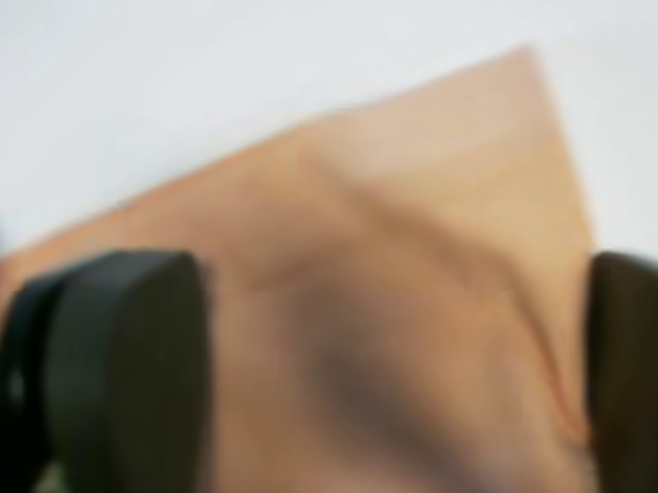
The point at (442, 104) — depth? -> That's 4.8 inches.
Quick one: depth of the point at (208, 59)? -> Depth: 5.2 inches.
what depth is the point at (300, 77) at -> Looks like 5.1 inches.
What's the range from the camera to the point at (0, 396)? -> 3.1 inches or so.
